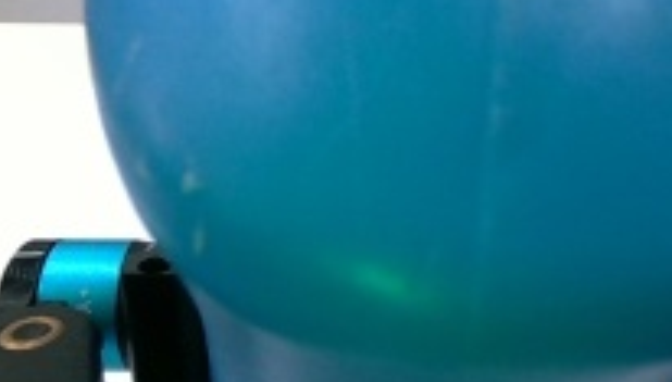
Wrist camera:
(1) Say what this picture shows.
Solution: A large, smooth, rounded blue object fills most of the view, with a black and bright blue mechanical part at the lower left.
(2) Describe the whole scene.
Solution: A close, slightly blurry view is dominated by a glossy blue-green rounded surface with a green glint near its bottom. At the lower left is a black part with a shiny light blue cylindrical section, and the background behind it is bright white.
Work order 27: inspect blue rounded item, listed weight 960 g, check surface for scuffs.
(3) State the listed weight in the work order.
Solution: 960 g
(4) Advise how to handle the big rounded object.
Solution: Gently, with a light, wide grip.
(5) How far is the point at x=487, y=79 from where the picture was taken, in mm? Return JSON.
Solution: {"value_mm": 45}
